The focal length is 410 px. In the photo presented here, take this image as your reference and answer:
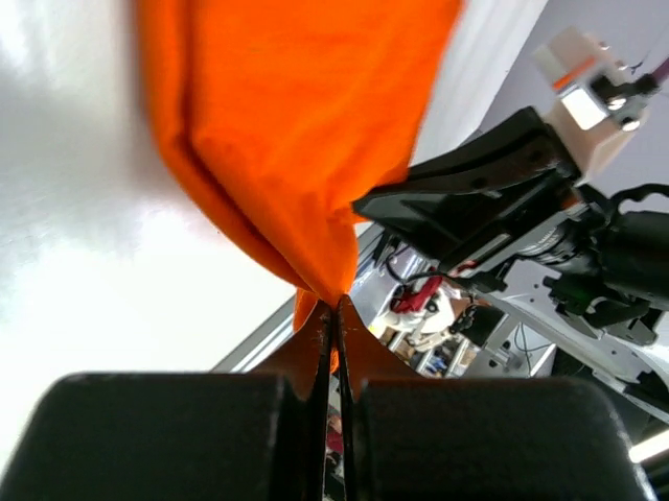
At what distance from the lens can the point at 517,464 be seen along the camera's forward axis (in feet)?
0.096

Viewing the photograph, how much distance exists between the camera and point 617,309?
300mm

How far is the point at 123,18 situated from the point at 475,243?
21.8 centimetres

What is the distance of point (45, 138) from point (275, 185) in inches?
3.13

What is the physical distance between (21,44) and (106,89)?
0.77 inches

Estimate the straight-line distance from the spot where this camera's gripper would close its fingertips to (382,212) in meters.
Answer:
0.126

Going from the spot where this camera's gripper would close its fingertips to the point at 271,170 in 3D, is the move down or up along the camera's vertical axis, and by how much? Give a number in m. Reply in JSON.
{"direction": "up", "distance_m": 0.048}

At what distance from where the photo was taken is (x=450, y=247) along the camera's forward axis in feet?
0.882

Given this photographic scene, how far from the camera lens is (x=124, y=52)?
3.69 inches

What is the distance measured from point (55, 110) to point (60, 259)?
44 mm

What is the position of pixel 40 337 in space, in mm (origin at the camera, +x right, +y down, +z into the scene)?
(-90, 27, 122)

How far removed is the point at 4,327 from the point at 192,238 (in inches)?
2.58

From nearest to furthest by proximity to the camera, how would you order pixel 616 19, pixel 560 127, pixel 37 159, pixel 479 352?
pixel 37 159
pixel 560 127
pixel 616 19
pixel 479 352

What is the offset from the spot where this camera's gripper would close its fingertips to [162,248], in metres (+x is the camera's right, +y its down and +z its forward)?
(-0.061, -0.018, -0.003)

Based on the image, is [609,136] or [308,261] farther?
[609,136]

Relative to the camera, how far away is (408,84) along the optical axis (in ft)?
0.650

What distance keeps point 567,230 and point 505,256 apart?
1.74 inches

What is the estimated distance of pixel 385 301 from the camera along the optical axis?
3.435ft

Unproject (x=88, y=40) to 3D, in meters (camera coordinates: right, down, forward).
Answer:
(-0.053, -0.044, 0.085)

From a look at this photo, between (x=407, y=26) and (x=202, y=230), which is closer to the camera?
(x=202, y=230)

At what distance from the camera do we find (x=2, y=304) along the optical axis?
0.342ft

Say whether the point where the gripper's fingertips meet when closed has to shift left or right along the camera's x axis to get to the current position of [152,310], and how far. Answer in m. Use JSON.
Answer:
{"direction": "left", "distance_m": 0.074}

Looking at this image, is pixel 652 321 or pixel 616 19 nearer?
pixel 652 321

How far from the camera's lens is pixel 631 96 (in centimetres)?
19.1

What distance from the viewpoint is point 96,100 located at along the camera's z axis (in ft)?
0.310

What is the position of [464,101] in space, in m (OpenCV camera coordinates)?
(0.148, -0.172, 0.473)

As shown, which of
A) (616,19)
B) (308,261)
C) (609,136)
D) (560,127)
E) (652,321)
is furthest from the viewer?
(616,19)
